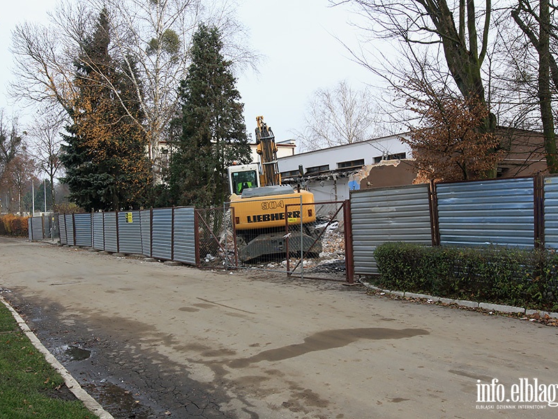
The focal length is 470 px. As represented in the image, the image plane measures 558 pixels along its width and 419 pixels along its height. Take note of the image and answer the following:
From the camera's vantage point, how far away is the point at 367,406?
460 cm

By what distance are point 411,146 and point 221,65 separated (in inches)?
854

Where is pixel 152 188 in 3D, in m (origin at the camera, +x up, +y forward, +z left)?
(1.46, 32.23, 8.72)

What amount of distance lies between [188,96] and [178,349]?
24.7m

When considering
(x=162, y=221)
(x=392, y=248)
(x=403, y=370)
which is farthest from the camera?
(x=162, y=221)

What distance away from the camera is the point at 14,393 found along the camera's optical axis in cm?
494

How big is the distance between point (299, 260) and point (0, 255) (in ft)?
62.6

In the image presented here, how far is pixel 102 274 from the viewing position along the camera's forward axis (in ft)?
52.3

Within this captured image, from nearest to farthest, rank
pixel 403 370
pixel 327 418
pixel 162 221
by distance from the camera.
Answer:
1. pixel 327 418
2. pixel 403 370
3. pixel 162 221

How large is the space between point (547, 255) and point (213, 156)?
22.7 metres

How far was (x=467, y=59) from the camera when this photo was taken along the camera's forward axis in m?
11.1

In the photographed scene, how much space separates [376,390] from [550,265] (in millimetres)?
4317

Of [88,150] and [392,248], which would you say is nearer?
[392,248]

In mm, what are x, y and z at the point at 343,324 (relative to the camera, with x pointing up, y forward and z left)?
(-1894, 7773, -1064)

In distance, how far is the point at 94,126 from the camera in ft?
101

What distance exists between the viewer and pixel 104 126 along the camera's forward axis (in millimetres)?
30599

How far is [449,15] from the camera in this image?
445 inches

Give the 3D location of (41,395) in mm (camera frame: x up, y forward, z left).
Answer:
(-1991, 5001, 2545)

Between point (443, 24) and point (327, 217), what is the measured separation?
1387 centimetres

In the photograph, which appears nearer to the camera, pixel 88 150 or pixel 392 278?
pixel 392 278

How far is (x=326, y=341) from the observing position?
6.83 m

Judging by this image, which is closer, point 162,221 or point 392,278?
point 392,278

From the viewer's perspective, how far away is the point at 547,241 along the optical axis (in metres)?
8.27
